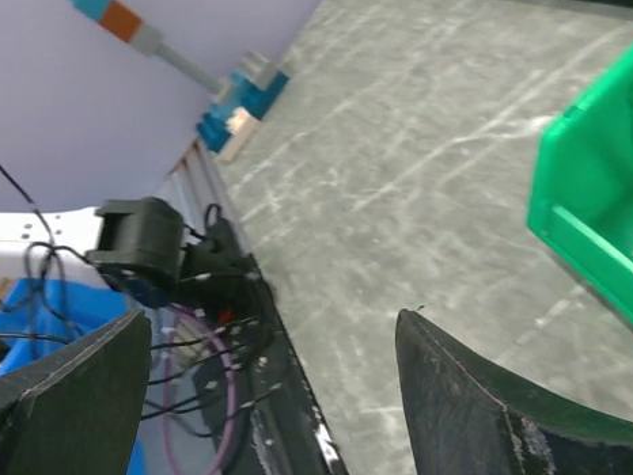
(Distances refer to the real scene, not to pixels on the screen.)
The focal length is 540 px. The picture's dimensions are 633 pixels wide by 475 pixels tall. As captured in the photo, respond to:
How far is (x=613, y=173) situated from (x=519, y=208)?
0.233ft

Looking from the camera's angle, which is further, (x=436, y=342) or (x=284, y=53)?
(x=284, y=53)

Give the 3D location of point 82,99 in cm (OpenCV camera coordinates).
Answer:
(-29.9, -17.6, 67.0)

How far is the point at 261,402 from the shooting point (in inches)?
18.30

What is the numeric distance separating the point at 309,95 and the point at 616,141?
0.38 metres

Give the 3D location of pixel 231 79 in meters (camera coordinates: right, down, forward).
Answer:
(-0.108, -0.200, 0.678)

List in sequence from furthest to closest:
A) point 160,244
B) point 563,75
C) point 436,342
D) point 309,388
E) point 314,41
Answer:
point 314,41
point 160,244
point 309,388
point 563,75
point 436,342

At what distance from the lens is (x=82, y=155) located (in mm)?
711

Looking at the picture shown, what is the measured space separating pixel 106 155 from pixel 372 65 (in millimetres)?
391

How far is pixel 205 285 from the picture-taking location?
0.52 m

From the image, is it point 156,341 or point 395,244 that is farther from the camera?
point 156,341

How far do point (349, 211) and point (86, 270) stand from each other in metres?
0.24

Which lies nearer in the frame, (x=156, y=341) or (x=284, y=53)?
(x=156, y=341)

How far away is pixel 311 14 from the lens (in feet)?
2.34

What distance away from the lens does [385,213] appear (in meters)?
0.45

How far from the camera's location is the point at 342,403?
405mm

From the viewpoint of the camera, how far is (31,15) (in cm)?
59.9

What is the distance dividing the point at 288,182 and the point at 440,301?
0.25 meters

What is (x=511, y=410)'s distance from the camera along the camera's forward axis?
0.08 metres

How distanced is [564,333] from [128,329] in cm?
26.8

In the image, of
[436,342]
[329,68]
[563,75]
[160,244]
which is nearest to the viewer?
[436,342]

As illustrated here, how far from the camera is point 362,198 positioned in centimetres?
48.2

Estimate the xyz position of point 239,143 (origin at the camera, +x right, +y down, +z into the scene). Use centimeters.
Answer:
(-9.7, -11.8, 67.1)
